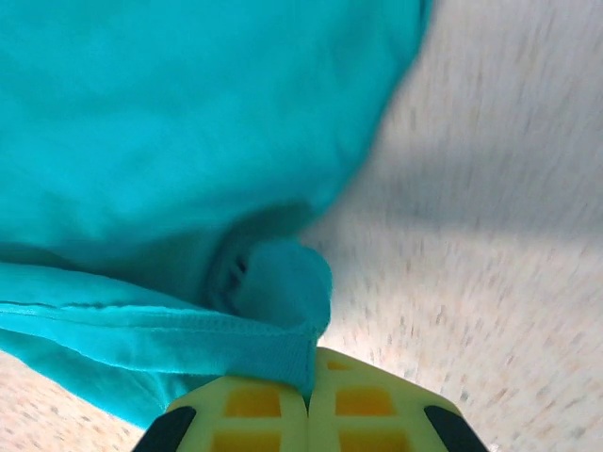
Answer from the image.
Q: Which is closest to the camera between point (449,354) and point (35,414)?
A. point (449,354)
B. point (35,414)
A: A
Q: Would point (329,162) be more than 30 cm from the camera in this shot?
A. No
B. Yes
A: A
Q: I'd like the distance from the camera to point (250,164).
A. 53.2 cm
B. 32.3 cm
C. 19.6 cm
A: C
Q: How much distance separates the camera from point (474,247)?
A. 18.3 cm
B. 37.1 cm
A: A
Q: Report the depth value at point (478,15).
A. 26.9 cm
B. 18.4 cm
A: B
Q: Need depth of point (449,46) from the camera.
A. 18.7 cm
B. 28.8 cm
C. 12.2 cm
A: A
